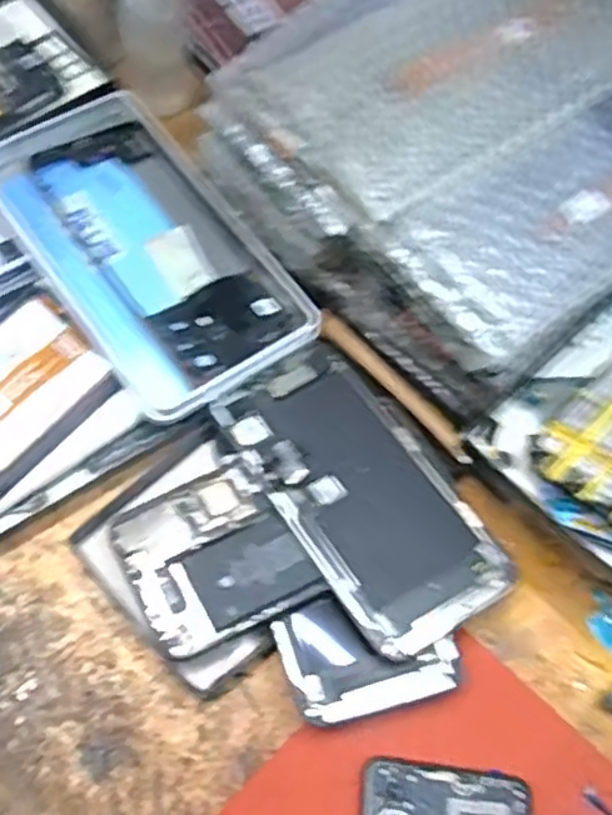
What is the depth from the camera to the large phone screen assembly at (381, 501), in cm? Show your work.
Opposite edges: (275, 366), (459, 629)
Actual span parallel to the image plane ≈ 15.0 cm
Apparent span = sqrt((459 - 275)^2 + (629 - 366)^2) = 321 px
Focal length ≈ 800 px
Depth = focal length * actual span / apparent span = 800 * 15.0 / 321 = 37.4 cm
